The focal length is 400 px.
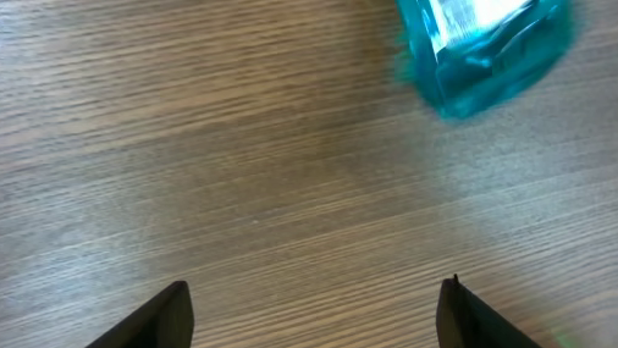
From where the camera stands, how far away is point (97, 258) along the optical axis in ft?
0.67

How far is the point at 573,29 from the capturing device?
20.4 cm

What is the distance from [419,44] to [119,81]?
0.449ft

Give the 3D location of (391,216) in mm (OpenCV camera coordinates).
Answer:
(49, 25, 236)

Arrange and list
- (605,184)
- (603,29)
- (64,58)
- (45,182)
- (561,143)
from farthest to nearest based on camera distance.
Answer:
(605,184), (561,143), (603,29), (45,182), (64,58)

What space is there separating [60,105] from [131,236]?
0.07 meters

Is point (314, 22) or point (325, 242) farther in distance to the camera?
point (325, 242)

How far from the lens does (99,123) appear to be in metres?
0.17

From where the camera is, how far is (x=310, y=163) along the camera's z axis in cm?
20.6

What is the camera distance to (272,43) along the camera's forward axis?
0.17 meters

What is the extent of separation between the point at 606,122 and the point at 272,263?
22.4 cm

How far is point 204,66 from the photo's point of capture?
171 millimetres

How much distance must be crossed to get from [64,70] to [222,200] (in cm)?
9.0

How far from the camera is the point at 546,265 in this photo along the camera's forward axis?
0.30 m

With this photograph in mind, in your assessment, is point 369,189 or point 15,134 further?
point 369,189

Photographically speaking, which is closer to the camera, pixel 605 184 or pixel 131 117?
pixel 131 117

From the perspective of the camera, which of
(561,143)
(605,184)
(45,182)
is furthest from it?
(605,184)

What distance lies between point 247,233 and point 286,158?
49mm

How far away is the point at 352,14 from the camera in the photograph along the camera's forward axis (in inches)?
6.87

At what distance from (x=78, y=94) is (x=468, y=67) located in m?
0.18

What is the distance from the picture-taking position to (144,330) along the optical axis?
7.1 centimetres

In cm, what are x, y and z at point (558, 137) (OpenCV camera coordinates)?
(15.4, -2.3, 23.8)

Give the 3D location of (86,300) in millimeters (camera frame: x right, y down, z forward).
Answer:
(-119, 68, 214)
